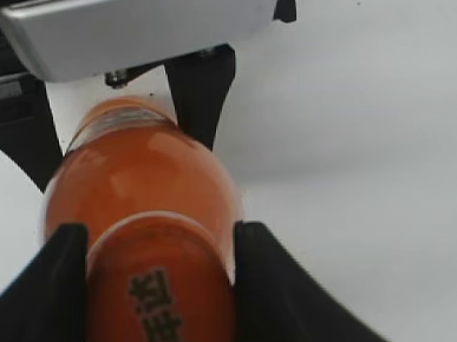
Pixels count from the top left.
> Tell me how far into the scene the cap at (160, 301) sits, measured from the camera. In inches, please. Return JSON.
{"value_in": 4.2}
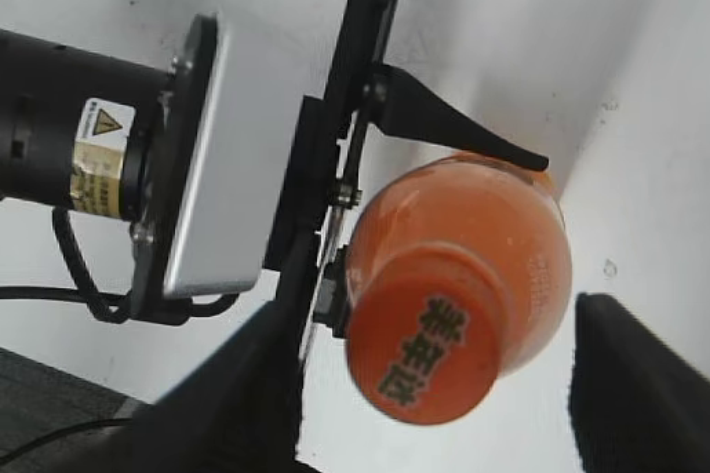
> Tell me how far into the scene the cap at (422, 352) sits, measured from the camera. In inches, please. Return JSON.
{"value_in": 4.8}
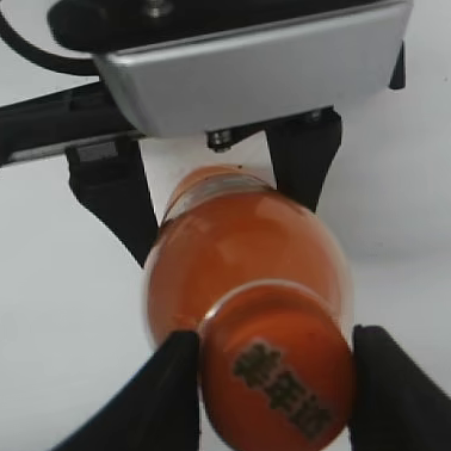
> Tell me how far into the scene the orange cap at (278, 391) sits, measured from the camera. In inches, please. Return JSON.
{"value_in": 4.3}
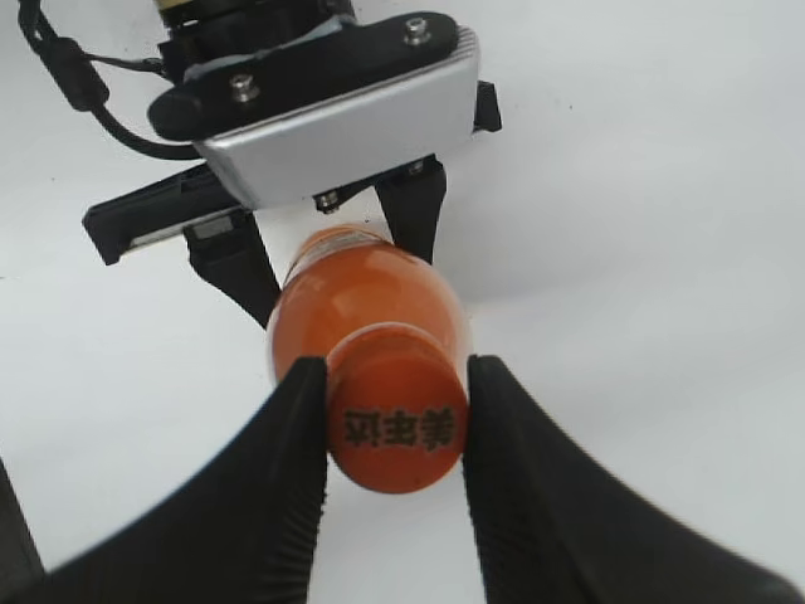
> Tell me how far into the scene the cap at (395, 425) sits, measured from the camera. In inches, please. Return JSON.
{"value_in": 4.7}
